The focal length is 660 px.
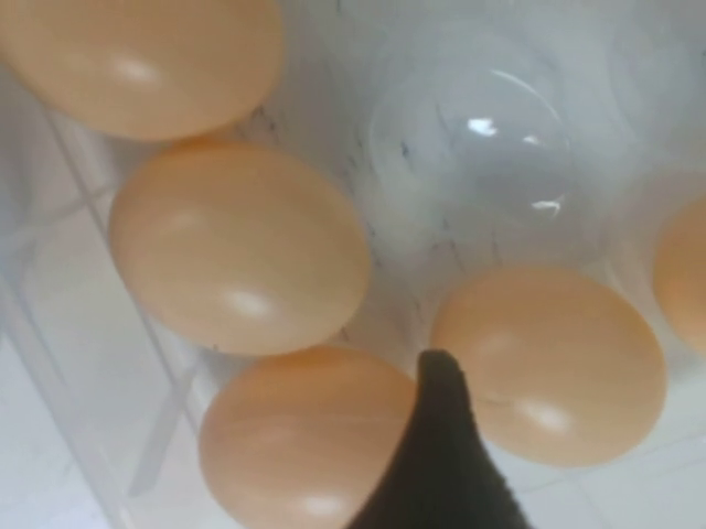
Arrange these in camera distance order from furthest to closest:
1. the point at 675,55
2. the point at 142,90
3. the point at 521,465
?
the point at 521,465, the point at 675,55, the point at 142,90

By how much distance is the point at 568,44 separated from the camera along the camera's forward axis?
16.2cm

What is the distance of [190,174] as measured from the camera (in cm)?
13.7

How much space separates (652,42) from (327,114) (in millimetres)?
80

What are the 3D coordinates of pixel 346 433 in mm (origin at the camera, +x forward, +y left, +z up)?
(144, -1, -35)

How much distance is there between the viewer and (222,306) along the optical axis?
0.14m

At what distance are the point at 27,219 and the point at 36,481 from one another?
0.07m

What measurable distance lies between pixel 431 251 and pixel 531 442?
5.4 centimetres

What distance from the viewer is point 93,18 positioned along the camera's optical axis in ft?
0.39

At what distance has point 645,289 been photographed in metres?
0.18

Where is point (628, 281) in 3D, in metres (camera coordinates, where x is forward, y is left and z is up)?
(0.180, -0.076, -0.003)

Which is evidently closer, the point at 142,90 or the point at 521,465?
the point at 142,90

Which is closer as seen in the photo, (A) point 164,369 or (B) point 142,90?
(B) point 142,90

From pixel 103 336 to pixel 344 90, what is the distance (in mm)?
89

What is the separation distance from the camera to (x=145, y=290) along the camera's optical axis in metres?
0.14

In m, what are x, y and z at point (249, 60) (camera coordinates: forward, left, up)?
(0.135, 0.019, 0.043)

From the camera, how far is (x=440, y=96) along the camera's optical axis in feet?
0.54

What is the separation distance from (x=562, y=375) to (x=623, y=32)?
8.4cm

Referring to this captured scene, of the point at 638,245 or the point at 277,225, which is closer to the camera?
the point at 277,225

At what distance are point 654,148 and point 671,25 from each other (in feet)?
0.10

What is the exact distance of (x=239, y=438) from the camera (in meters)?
0.15

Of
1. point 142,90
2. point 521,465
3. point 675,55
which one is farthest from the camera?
point 521,465

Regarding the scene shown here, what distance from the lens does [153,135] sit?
0.449ft
